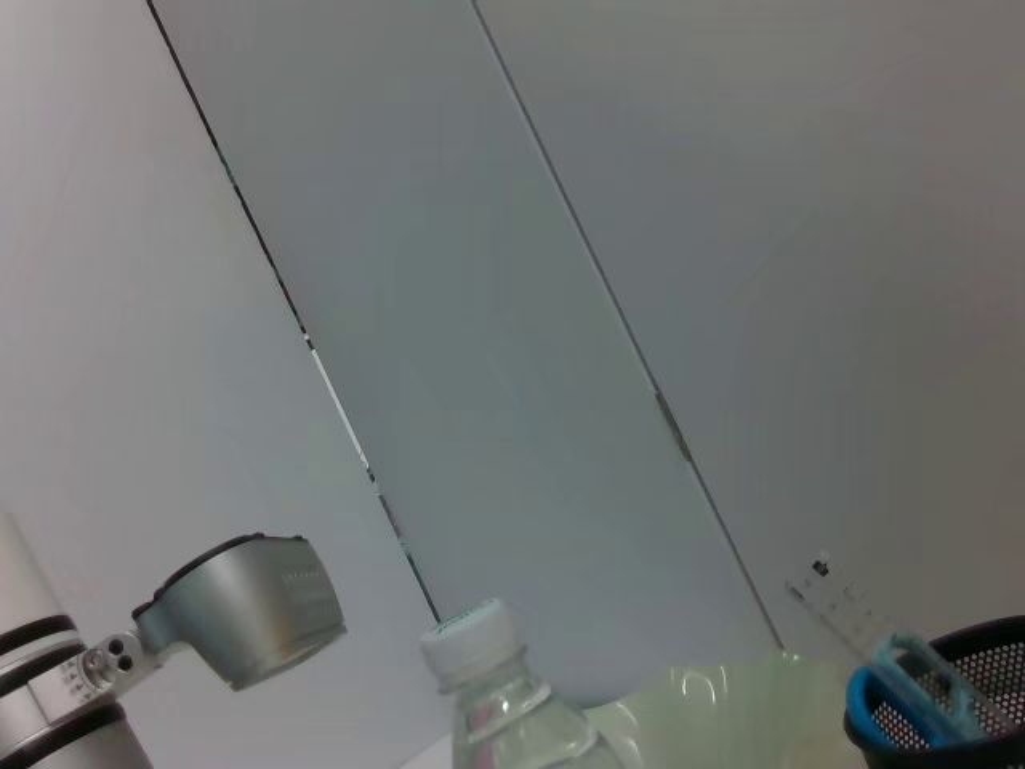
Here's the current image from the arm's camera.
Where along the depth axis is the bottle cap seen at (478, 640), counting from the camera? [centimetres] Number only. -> 32
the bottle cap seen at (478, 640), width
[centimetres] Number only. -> 2
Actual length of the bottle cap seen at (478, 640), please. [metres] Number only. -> 0.03
